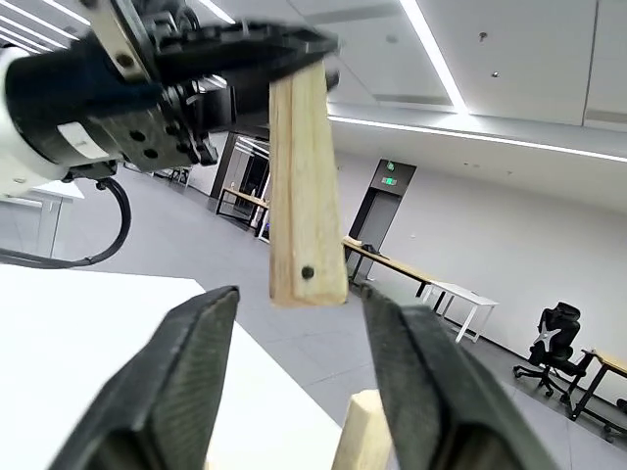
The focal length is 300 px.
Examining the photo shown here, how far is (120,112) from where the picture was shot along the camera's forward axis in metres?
0.132

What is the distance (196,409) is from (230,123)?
15.6 centimetres

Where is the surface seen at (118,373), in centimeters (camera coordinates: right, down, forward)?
(-3.9, 2.3, 6.1)

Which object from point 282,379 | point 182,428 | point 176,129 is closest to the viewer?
point 182,428

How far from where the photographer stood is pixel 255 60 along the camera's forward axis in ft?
0.443

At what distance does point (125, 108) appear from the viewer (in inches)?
5.20

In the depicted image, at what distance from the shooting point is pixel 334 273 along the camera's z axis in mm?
111

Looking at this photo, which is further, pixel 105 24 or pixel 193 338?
pixel 105 24

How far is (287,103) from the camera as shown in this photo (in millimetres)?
136

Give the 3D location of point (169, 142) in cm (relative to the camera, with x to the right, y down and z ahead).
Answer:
(-7.1, -6.1, 15.3)

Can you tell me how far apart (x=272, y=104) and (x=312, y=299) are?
0.092m

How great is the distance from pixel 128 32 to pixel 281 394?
0.506 m

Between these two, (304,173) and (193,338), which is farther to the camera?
(304,173)

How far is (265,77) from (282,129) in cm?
3.3

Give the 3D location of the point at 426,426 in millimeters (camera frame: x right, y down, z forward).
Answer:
(24, 33, 60)

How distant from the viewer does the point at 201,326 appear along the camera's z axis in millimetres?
72

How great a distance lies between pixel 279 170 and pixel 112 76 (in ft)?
0.279

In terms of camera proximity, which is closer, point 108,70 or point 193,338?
point 193,338

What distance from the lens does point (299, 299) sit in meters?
0.110

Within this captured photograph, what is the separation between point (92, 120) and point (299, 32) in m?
0.102

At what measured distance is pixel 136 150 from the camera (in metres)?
0.153

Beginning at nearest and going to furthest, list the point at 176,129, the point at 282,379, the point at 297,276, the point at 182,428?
the point at 182,428 < the point at 297,276 < the point at 176,129 < the point at 282,379

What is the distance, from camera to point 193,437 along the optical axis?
66 mm
